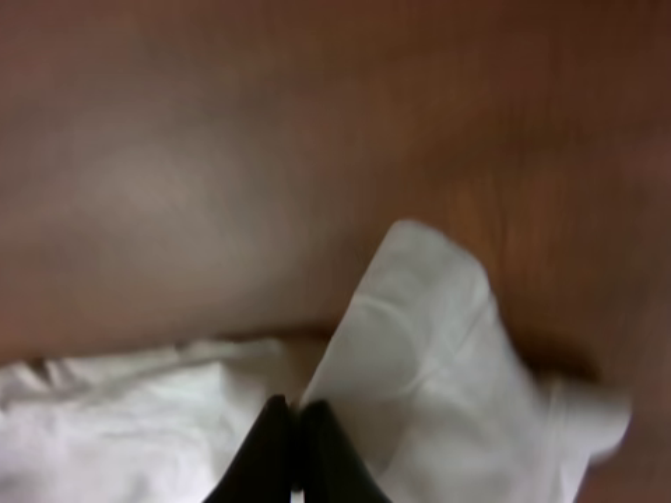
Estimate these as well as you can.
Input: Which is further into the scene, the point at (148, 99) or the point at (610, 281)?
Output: point at (148, 99)
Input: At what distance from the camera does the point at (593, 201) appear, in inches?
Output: 6.5
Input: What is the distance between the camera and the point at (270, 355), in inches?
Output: 8.7
